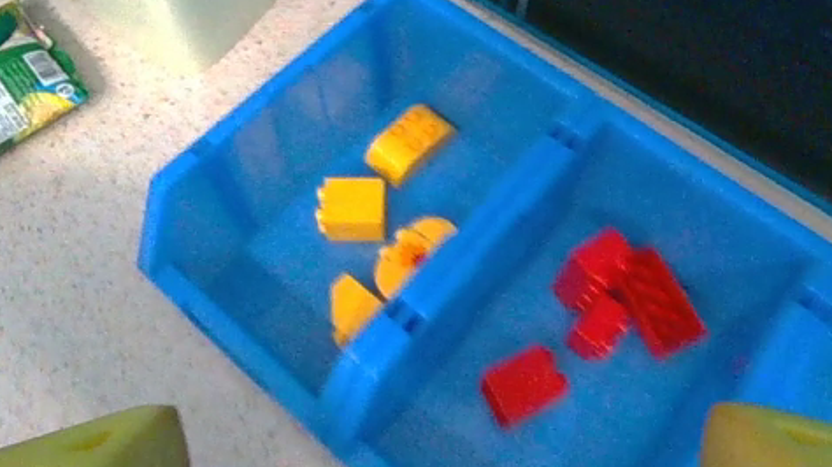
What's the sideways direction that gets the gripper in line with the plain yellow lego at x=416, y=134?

left

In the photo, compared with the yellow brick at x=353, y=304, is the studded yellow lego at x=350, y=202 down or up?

up

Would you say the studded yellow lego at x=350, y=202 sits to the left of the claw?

yes

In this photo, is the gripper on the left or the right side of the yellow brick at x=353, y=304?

right

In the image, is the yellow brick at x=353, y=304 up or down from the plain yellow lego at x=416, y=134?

down

